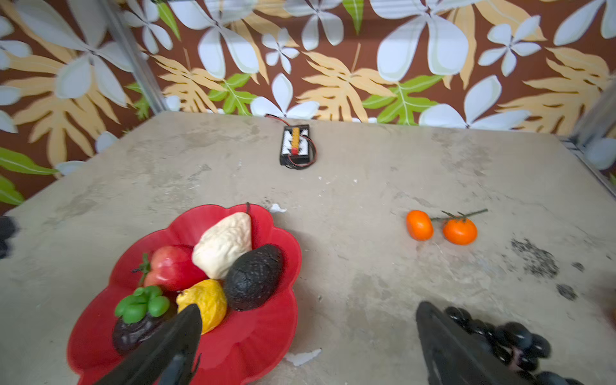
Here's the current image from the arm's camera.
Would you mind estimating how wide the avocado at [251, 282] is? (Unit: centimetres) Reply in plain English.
The avocado at [251, 282] is approximately 5.9 cm in width.
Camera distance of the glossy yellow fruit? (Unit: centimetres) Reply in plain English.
The glossy yellow fruit is at a depth of 25.2 cm.
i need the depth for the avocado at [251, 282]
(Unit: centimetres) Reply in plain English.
The avocado at [251, 282] lies at roughly 25.0 cm from the camera.
